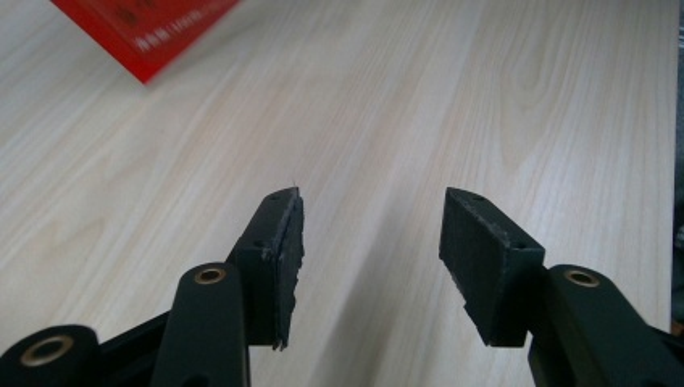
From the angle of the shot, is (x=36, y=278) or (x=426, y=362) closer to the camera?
(x=426, y=362)

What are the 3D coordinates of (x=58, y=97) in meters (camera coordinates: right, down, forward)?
(-0.162, -0.055, 0.199)

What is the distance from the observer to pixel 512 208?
15.5 centimetres

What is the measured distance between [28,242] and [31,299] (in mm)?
28

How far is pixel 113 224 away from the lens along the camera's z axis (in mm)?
162

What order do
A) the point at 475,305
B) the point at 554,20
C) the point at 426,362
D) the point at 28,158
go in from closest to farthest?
the point at 475,305 < the point at 426,362 < the point at 28,158 < the point at 554,20

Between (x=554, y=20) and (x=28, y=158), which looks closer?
(x=28, y=158)

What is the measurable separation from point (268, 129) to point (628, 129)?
0.178 meters

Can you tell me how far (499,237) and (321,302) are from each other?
0.088 meters

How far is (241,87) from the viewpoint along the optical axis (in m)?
0.194

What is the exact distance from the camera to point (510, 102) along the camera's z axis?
0.180 m

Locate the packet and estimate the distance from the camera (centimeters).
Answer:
(154, 31), 18.0 centimeters

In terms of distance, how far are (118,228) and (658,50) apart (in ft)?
0.960

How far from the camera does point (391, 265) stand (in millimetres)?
148

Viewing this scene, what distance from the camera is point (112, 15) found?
6.38 inches

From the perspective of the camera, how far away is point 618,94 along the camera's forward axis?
0.586 feet

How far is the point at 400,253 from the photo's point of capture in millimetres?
150

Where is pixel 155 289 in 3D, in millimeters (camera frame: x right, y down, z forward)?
(-79, 41, 148)
